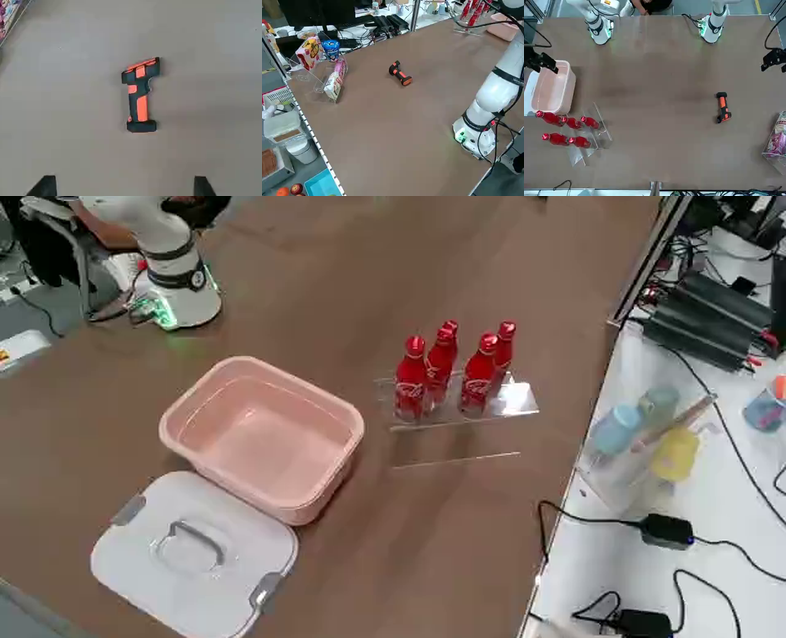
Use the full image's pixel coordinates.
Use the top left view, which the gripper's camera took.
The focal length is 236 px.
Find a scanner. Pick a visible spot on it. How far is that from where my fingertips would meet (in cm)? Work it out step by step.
Where the fingertips would meet: pixel (126, 179), depth ≈ 15.6 cm
Scanner: pixel (139, 94), depth ≈ 59.6 cm
Forward = object depth - fingertip depth = 59.6 - 15.6 = 44.0 cm
Right of the fingertips ≈ 0.9 cm
Down from the fingertips ≈ -7.4 cm
Total distance = √(forward² + right² + down²) = √(44.0² + 0.9² + (-7.4)²) = 44.6 cm
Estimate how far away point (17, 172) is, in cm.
68.2
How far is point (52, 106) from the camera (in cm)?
64.4
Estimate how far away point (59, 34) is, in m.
0.608
